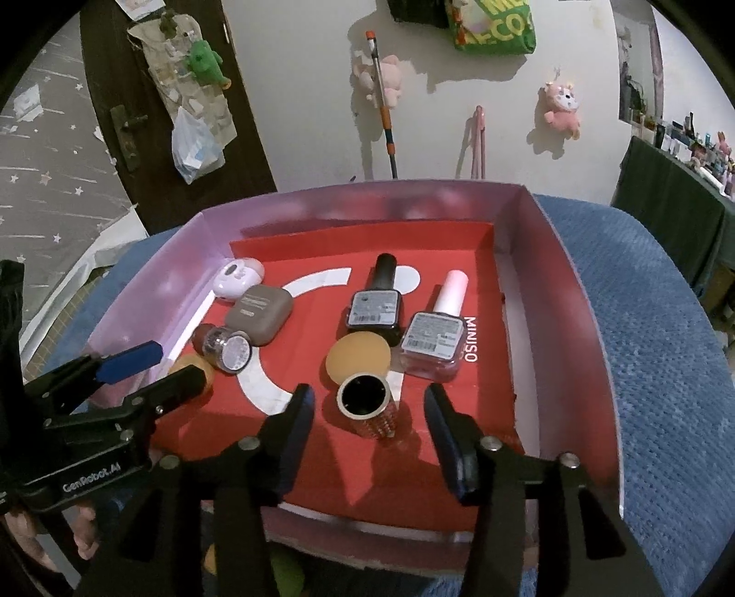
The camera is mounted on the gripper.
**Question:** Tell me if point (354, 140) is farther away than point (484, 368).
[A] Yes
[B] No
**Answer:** [A]

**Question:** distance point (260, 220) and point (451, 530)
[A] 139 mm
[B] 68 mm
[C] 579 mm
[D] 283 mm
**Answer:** [D]

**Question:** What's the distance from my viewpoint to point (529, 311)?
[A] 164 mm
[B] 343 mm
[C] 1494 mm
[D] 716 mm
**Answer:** [A]

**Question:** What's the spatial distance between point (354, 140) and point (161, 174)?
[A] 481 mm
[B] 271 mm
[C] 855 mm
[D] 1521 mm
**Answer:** [C]

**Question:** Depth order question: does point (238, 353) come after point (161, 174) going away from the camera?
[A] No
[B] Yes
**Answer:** [A]

